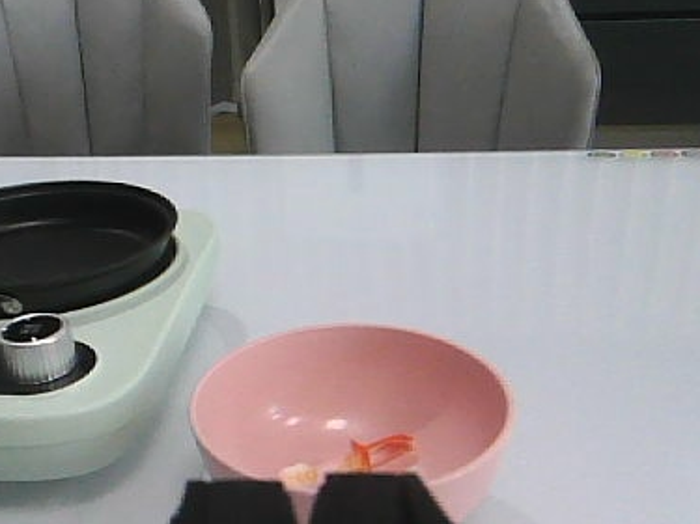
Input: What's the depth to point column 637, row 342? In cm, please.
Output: About 54.8 cm.
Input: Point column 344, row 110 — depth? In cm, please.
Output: About 133.3 cm.
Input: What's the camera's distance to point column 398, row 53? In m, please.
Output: About 1.335 m.
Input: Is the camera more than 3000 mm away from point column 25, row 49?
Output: Nope.
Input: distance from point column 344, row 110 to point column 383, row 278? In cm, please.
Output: About 73.7 cm.
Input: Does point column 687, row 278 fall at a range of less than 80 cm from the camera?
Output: Yep.
